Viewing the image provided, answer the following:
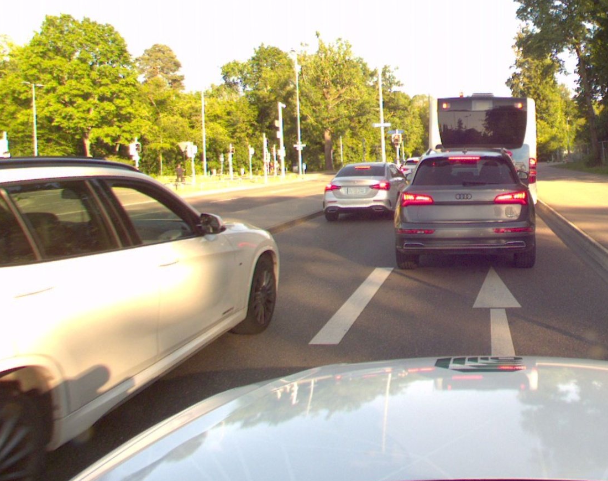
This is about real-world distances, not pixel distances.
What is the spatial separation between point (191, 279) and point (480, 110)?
30.6 ft

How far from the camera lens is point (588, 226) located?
344 inches

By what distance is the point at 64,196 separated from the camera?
3154 millimetres

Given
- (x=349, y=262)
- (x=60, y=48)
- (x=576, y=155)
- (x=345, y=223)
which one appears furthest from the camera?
(x=60, y=48)

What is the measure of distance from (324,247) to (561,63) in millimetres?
37252

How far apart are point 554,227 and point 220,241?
7944mm

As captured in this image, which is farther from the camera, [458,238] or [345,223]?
[345,223]

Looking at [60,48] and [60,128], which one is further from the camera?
[60,128]

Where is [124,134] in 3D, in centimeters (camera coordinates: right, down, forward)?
(-2194, -1402, 7873)

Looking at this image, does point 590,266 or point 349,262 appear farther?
point 349,262

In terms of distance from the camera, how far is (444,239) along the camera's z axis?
648 centimetres

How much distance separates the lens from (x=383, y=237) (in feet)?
34.2

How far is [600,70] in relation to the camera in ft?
123

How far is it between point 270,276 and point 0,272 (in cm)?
285

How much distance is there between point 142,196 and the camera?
3841 millimetres

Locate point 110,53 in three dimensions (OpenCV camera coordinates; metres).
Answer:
(-23.37, -23.64, 75.82)

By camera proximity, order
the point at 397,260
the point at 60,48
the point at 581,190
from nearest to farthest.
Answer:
1. the point at 397,260
2. the point at 581,190
3. the point at 60,48

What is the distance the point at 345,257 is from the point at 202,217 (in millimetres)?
4748

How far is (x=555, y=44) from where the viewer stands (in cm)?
3233

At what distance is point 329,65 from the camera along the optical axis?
6515 centimetres

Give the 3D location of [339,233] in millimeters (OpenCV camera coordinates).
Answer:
(768, -111, 11175)

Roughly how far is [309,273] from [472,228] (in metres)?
2.30

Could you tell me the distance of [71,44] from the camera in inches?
2969
